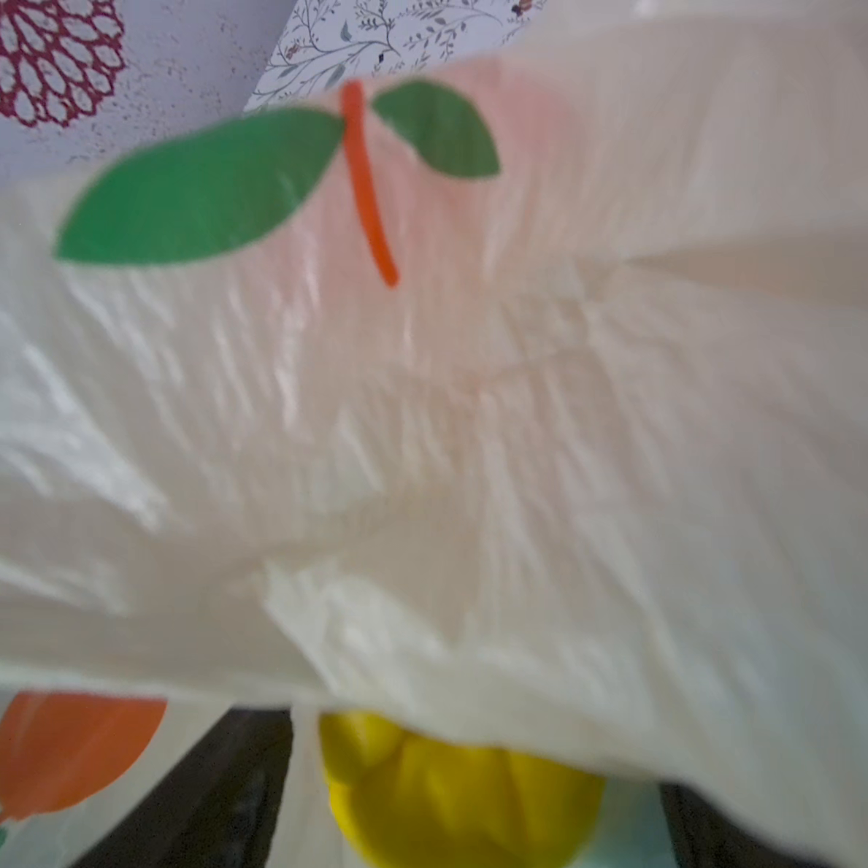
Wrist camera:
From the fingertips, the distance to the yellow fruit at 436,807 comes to 1.6 centimetres.
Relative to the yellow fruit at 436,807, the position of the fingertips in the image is higher.
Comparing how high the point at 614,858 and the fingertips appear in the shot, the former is lower.
